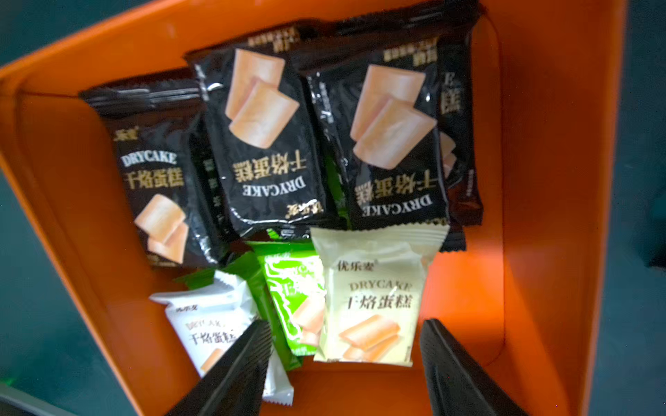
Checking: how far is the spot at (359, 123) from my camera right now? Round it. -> From where the picture was taken, the spot at (359, 123) is about 3 in away.
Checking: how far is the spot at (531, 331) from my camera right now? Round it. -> From where the picture was taken, the spot at (531, 331) is about 4 in away.
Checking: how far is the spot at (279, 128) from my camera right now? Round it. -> From where the picture was taken, the spot at (279, 128) is about 4 in away.
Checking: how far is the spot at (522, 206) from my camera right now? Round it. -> From where the picture was taken, the spot at (522, 206) is about 4 in away.
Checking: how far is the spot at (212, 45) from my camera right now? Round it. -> From where the picture was taken, the spot at (212, 45) is about 3 in away.
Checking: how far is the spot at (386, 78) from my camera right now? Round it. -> From where the picture was taken, the spot at (386, 78) is about 3 in away.
